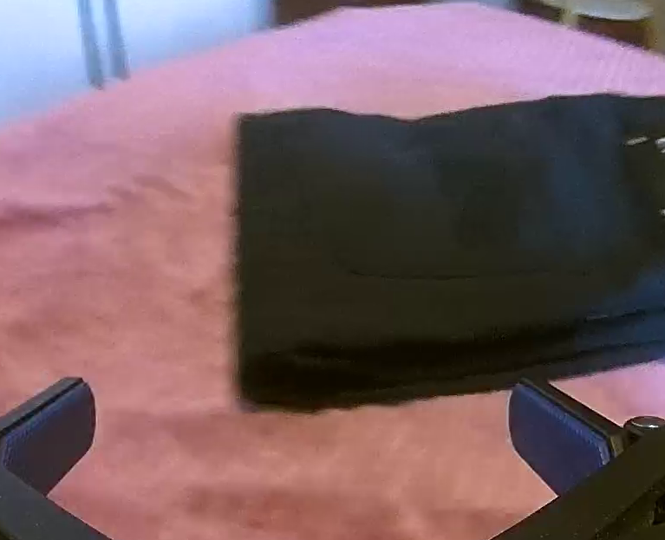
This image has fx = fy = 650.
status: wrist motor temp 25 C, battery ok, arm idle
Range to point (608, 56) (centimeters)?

74.1 cm.

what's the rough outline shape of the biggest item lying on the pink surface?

roughly rectangular

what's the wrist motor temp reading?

25 C

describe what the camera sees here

A dark folded piece of clothing lies on a pink bedspread, with two gripper fingers with dark blue pads at the bottom of the view.

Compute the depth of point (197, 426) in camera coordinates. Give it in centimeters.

35.0 cm.

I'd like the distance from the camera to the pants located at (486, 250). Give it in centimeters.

38.7 cm.

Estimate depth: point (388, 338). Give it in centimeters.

34.1 cm.

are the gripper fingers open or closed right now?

open

